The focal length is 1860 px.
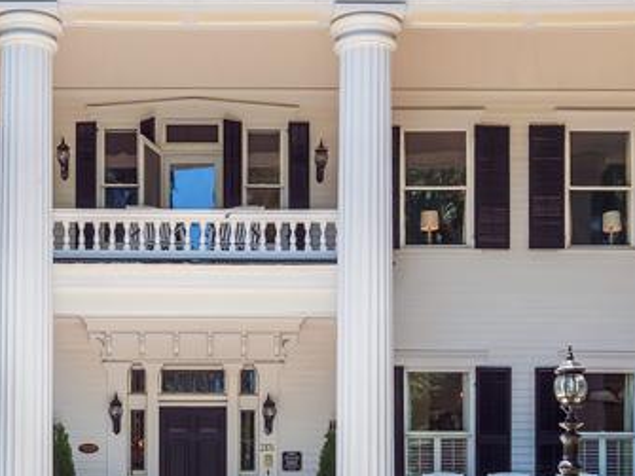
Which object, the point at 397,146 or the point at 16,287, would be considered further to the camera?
the point at 397,146

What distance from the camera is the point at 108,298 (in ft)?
80.0

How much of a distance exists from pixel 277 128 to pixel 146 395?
4377 millimetres

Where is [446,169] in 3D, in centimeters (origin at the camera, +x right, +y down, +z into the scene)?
(189, -101, 2752)

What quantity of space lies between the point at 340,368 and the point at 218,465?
14.3 feet

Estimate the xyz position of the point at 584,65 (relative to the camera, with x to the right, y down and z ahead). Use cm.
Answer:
(387, -251, 2731)

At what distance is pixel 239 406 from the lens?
1072 inches

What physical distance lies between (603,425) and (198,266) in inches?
269

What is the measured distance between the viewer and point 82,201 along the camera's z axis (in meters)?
27.1

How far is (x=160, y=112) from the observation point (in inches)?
1072

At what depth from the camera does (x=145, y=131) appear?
27098 mm

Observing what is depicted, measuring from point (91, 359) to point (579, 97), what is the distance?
812 centimetres

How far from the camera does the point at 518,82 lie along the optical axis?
27405 mm

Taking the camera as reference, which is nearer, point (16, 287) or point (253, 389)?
point (16, 287)

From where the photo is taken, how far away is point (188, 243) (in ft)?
81.4

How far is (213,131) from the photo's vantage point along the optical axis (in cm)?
2742

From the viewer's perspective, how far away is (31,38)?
23.5 meters

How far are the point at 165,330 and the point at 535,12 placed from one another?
7.11 meters

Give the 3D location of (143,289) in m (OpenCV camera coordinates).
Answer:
(-2.30, 0.67, 24.38)

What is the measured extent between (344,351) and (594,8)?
5.48 m

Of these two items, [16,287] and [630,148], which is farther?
[630,148]
